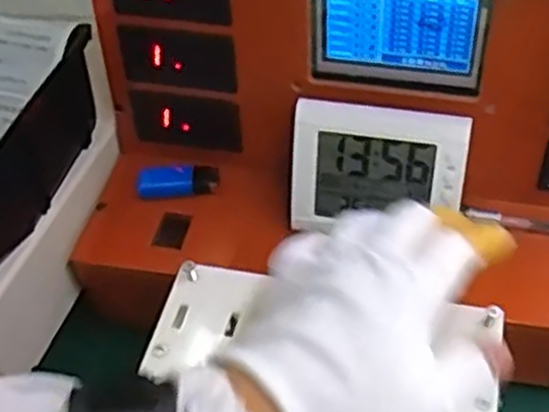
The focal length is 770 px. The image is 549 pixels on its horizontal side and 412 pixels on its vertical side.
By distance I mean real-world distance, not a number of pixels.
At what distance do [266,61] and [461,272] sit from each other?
0.790ft

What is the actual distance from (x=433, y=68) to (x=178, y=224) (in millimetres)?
216

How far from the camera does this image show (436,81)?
499mm

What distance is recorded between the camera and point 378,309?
0.31 metres

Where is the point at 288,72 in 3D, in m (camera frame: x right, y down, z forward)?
(0.010, -0.089, 0.516)

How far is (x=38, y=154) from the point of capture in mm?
505

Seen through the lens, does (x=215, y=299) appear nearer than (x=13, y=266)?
Yes

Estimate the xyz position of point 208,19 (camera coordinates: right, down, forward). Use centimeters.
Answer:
(-4.2, -12.1, 51.3)

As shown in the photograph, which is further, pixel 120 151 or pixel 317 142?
pixel 120 151

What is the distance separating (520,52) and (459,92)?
4.9 cm

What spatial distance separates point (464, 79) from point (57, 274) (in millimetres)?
299

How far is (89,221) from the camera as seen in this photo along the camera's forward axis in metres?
0.56

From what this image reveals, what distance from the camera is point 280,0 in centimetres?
48.7

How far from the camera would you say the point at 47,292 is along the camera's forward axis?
526 millimetres

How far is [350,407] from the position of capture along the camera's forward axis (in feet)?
0.95

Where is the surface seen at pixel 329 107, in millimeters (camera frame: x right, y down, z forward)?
(36, -63, 489)

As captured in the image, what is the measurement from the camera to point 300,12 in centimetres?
48.8

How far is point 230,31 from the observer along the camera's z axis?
50.9 centimetres

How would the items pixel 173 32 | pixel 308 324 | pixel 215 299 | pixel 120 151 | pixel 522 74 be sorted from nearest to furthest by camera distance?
pixel 308 324, pixel 215 299, pixel 522 74, pixel 173 32, pixel 120 151

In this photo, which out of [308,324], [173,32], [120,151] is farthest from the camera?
[120,151]

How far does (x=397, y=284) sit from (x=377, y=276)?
0.034 feet

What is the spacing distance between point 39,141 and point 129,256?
4.42 inches

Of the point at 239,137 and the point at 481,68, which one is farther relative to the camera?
the point at 239,137
